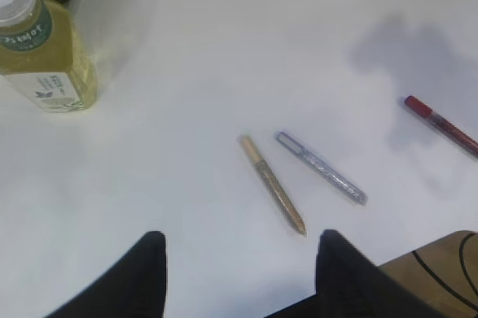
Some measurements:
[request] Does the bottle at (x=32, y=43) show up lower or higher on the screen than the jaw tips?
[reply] The bottle at (x=32, y=43) is higher in the shot.
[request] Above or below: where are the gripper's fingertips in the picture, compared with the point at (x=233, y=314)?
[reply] The gripper's fingertips appear above the point at (x=233, y=314) in the picture.
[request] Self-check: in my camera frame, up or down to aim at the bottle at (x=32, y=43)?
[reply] Up, toward the bottle at (x=32, y=43).
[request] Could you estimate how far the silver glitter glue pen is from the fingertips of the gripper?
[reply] About 34.8 cm from the silver glitter glue pen.
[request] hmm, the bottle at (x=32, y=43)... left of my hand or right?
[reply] Easy: left.
